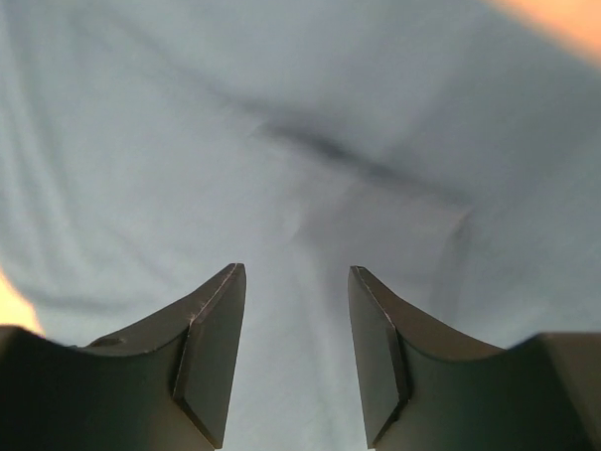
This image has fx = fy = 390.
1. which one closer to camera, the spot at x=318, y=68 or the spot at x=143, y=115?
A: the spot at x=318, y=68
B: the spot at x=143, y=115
A
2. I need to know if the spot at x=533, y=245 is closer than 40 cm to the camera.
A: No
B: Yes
B
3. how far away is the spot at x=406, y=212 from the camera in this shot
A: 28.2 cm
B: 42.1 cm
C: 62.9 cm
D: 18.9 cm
D
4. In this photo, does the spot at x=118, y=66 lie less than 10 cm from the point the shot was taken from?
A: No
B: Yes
A
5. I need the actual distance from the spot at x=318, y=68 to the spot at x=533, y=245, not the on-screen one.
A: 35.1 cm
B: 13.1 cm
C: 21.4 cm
B
